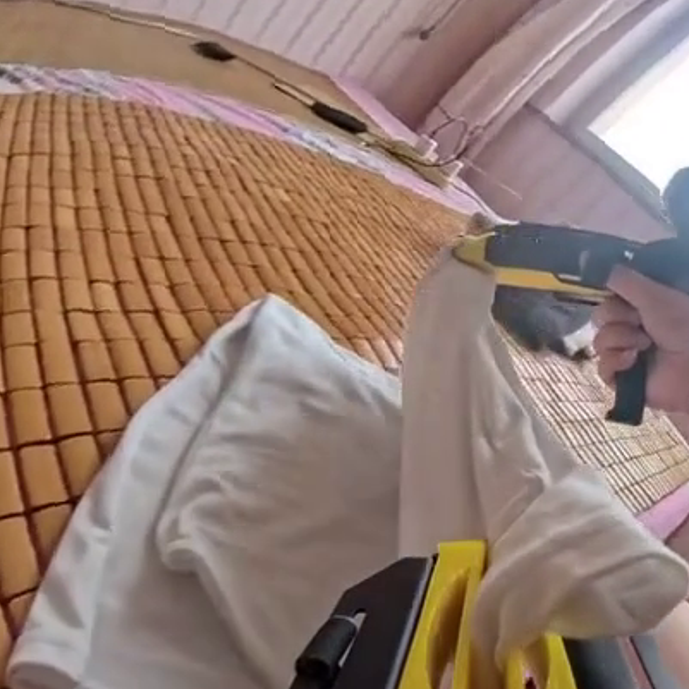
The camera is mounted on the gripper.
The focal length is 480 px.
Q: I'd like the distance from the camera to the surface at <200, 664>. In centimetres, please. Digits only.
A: 17.8
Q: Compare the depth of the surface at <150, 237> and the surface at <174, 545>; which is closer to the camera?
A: surface at <174, 545>
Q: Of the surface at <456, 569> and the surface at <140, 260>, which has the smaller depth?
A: surface at <456, 569>
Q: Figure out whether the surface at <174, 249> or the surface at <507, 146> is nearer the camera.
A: surface at <174, 249>
